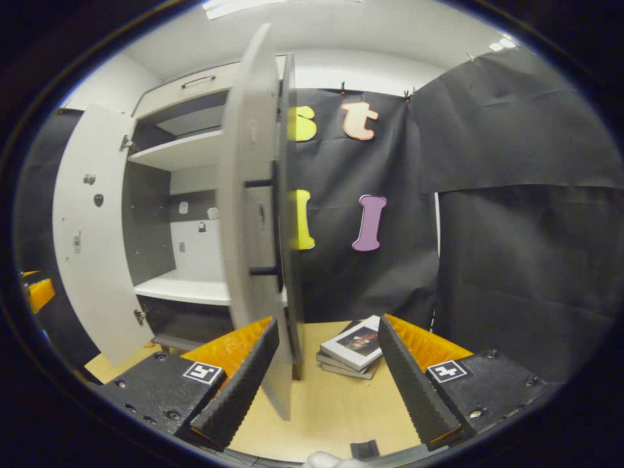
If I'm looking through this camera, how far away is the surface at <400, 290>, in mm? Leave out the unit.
939
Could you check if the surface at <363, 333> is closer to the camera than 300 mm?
no
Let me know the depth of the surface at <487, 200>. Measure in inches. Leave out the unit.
21.0
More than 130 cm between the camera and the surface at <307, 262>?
no
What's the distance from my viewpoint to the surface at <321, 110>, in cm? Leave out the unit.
87.6
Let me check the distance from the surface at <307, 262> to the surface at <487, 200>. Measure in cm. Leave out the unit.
80.9
